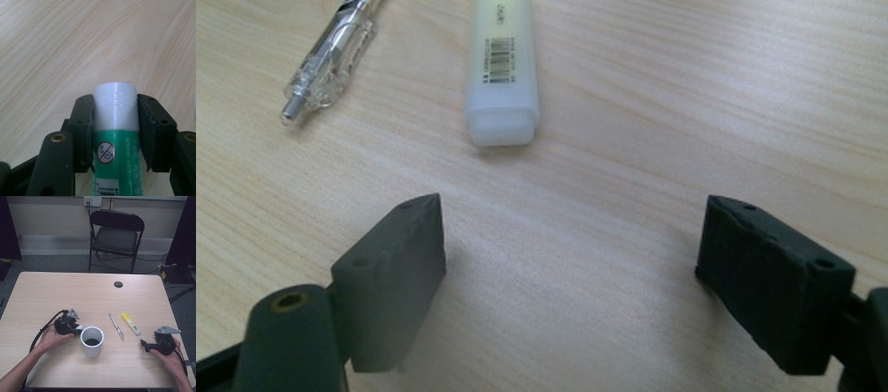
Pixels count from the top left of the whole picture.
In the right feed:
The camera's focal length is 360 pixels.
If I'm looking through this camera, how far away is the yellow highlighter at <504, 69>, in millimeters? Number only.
122
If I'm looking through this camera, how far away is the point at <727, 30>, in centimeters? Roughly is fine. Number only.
16
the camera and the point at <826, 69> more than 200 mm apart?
no
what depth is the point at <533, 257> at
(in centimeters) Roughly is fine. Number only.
11
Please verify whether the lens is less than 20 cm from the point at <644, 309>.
yes
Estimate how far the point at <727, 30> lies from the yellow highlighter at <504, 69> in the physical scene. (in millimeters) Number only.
106
